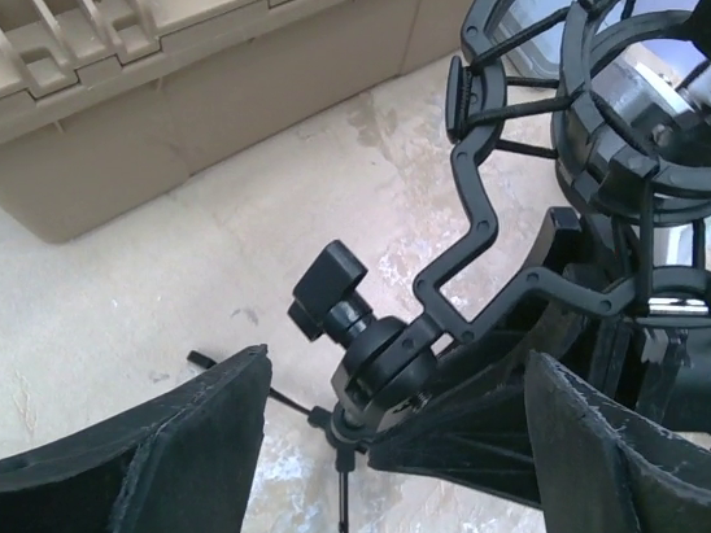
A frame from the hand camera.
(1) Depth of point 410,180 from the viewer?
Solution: 18.2 inches
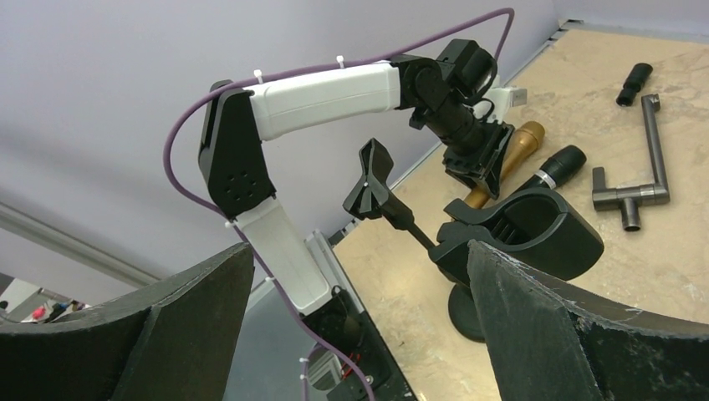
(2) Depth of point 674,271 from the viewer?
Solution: 16.8 inches
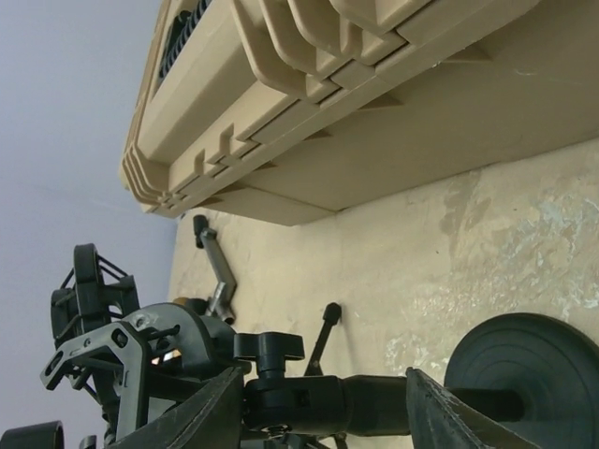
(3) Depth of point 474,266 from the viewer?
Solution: 10.7 inches
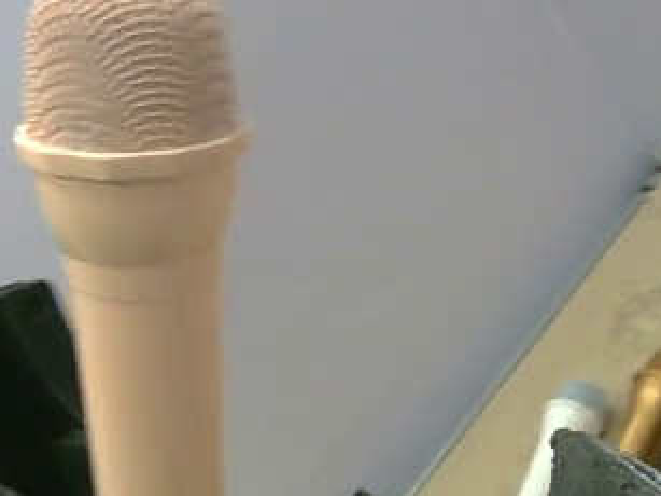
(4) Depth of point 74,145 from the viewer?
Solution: 7.3 inches
